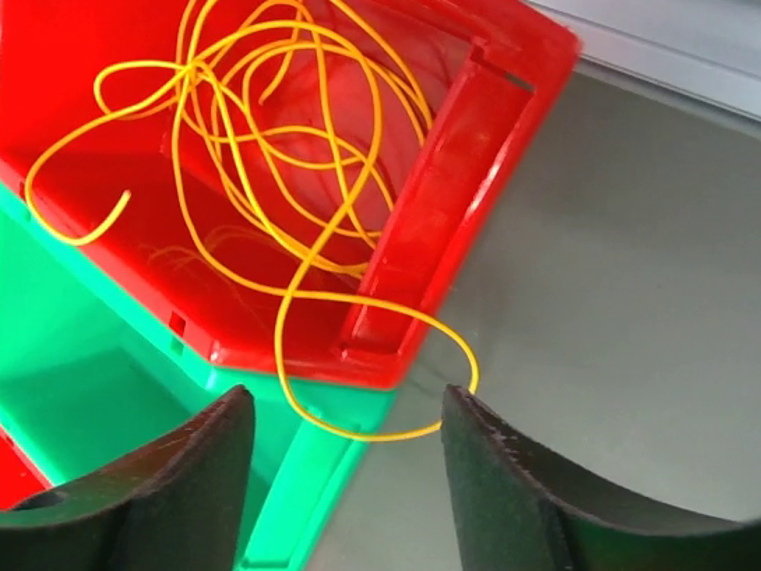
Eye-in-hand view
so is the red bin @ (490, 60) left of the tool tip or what no
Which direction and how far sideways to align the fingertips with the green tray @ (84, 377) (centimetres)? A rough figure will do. I'd say 15 cm left.
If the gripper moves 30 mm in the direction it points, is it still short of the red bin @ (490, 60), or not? yes
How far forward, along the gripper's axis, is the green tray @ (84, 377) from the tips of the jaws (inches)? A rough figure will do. Roughly 3 in ahead of the tips.
